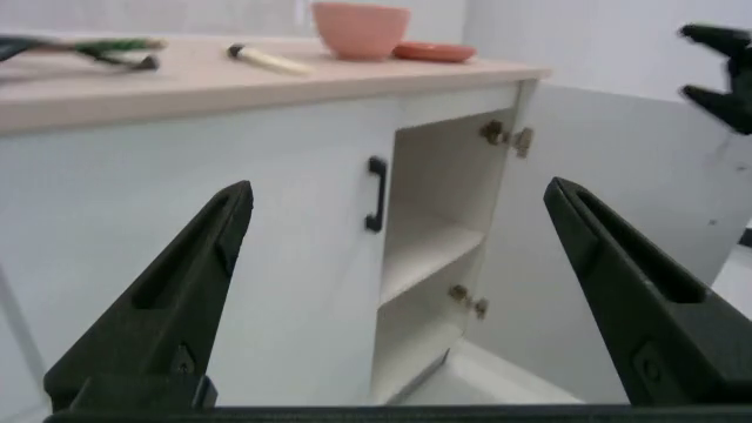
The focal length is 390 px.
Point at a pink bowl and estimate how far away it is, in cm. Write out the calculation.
Location: (361, 28)
Endpoints: (318, 29), (403, 35)
Span in the image = √((403 - 318)² + (35 - 29)²) = 85 px
Actual span ≈ 12.5 cm
Distance = focal length × actual span / span in the image = 390 × 12.5 / 85 = 57.4 cm
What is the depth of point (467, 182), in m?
0.878
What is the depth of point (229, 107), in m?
0.315
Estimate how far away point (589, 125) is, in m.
0.706
